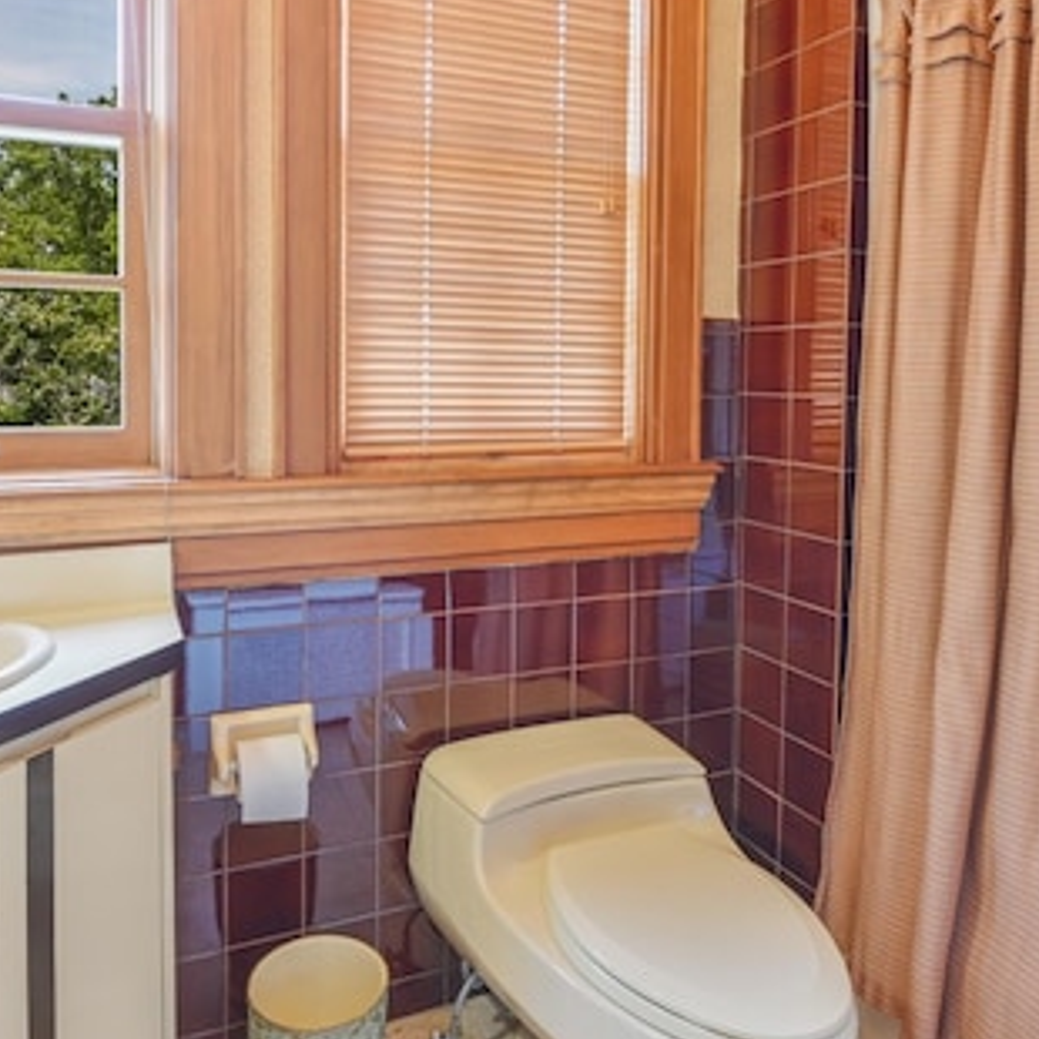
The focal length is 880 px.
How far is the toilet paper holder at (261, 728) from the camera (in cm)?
148.2
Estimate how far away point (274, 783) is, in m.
1.417
